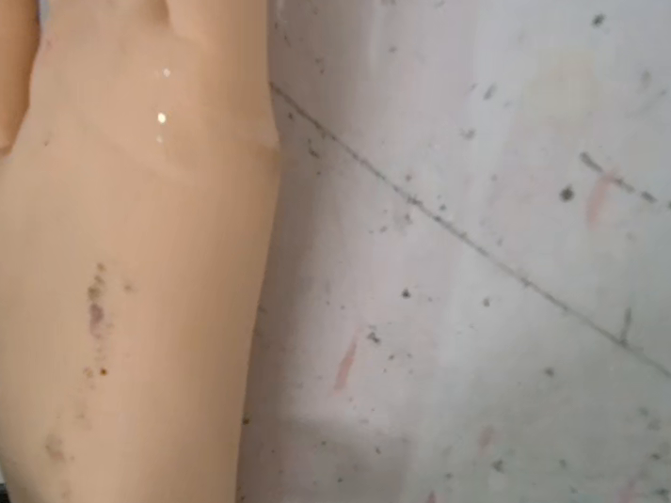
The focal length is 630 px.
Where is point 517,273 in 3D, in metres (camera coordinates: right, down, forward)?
(0.030, 0.004, 0.109)

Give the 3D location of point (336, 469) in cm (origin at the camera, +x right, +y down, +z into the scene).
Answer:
(0.0, 4.2, 12.8)

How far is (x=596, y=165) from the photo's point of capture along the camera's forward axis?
10.2cm

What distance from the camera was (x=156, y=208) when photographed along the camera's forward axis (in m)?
0.099

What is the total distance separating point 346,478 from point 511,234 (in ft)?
0.183

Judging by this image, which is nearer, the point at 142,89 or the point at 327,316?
the point at 142,89

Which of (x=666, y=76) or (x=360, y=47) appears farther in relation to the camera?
(x=360, y=47)

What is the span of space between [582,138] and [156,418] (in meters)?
0.080

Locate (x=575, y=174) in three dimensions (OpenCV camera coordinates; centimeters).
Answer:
(3.7, -1.1, 10.4)

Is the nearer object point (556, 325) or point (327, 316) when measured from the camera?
point (556, 325)

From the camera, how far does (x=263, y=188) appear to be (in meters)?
0.105

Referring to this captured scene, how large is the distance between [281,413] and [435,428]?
0.034m

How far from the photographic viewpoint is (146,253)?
3.93 inches

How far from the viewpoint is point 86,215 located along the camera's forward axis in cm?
10.4

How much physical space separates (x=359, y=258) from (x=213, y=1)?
4.9cm

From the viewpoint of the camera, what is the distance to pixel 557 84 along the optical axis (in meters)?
0.105

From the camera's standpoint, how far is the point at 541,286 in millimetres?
107

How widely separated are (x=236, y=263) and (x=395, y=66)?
43 mm

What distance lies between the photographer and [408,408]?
0.119 m

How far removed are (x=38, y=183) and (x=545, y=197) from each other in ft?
0.283

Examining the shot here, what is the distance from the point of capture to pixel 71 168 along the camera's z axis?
0.105m
